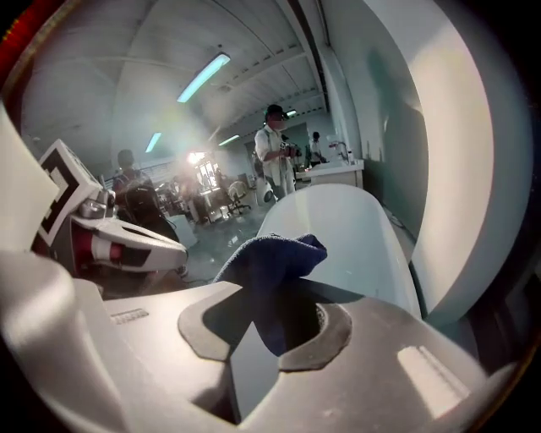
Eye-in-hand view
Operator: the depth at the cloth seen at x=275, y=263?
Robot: 8.7 centimeters.
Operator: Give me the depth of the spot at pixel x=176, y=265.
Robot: Its depth is about 11.6 centimeters.
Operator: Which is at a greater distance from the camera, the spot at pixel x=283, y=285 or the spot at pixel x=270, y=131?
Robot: The spot at pixel x=270, y=131 is the more distant one.
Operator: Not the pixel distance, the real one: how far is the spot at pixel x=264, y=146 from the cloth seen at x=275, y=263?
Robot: It's about 141.8 centimeters.
